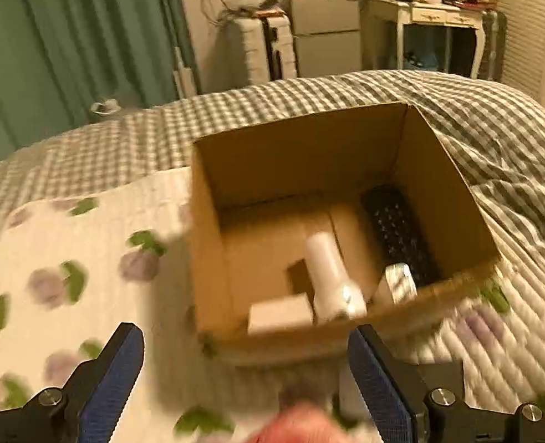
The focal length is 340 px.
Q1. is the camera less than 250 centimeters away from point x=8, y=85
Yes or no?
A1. yes

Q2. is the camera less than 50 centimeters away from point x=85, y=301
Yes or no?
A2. yes

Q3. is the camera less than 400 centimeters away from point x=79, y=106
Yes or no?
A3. yes

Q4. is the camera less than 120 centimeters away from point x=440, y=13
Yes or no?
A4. no

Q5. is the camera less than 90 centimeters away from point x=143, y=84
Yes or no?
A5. no

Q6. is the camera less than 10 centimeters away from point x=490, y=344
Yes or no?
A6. no

